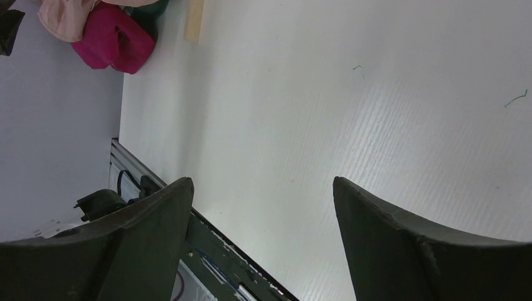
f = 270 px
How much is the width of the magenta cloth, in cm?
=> 14.6 cm
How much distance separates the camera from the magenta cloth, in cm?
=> 46.5 cm
